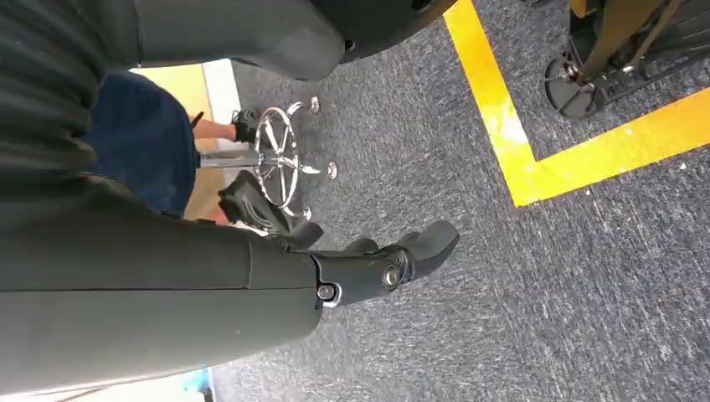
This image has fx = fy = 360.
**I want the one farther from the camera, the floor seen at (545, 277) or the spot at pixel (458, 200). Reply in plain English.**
The spot at pixel (458, 200), I'd say.

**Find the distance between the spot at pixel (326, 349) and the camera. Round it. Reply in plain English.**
It's 109 centimeters away.

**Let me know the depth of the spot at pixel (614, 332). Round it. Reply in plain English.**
That's 50 centimeters.

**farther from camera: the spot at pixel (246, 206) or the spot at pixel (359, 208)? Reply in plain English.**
The spot at pixel (246, 206) is the farther one.

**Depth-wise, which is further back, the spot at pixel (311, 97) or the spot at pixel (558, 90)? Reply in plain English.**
The spot at pixel (311, 97) is deeper.

